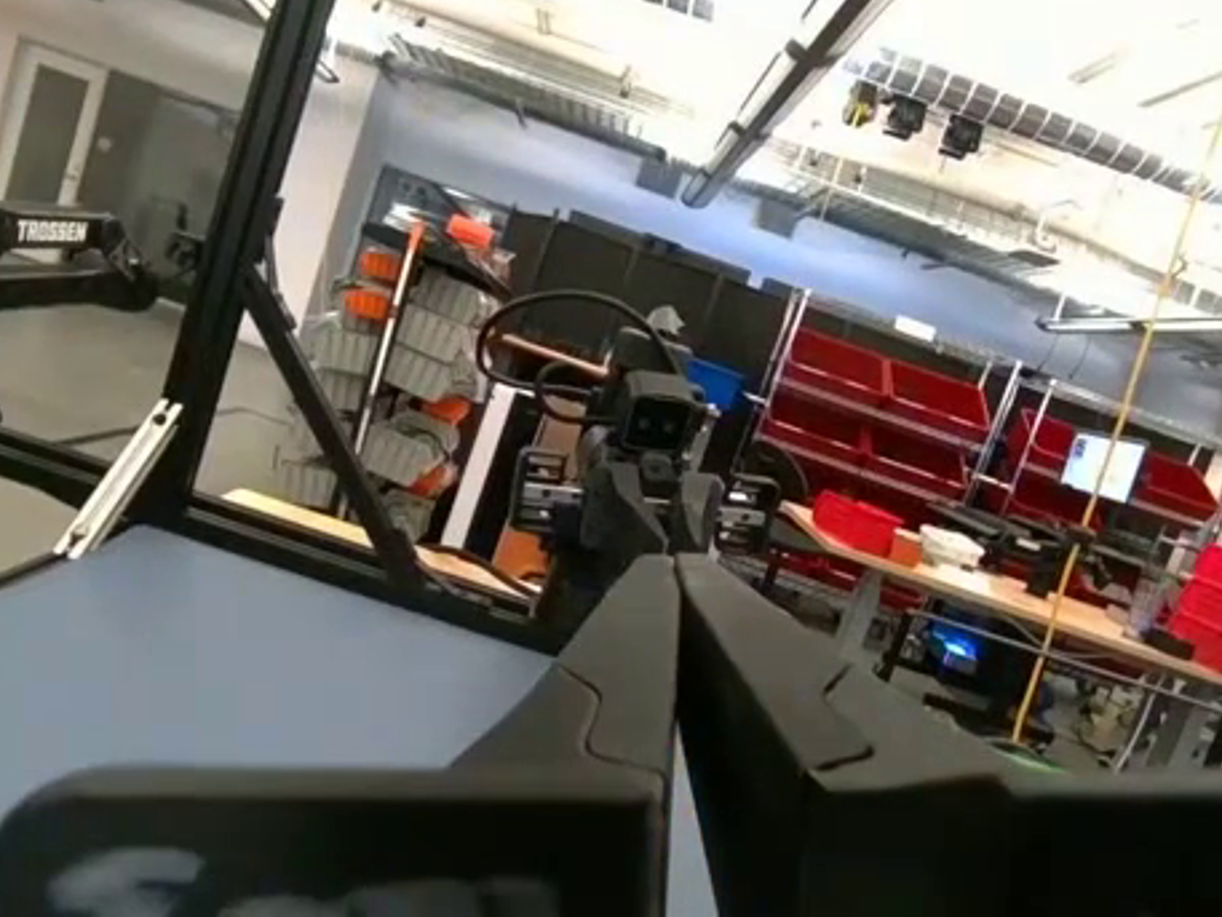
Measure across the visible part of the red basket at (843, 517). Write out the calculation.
True size ~ 22.5 cm
Edges: (813, 508), (890, 538)
Size in pixels = sqrt((890 - 813)**2 + (538 - 508)**2) = 83 px
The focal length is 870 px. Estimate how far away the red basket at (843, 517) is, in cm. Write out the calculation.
Distance from the camera = focal length * true size / size in pixels = 870 * 22.5 / 83 = 235.8 cm
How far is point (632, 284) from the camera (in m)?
3.816
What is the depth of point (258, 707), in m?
0.498
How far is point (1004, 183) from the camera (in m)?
3.757
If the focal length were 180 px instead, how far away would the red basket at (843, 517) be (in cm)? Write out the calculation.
Distance from the camera = focal length * true size / size in pixels = 180 * 22.5 / 83 = 48.8 cm
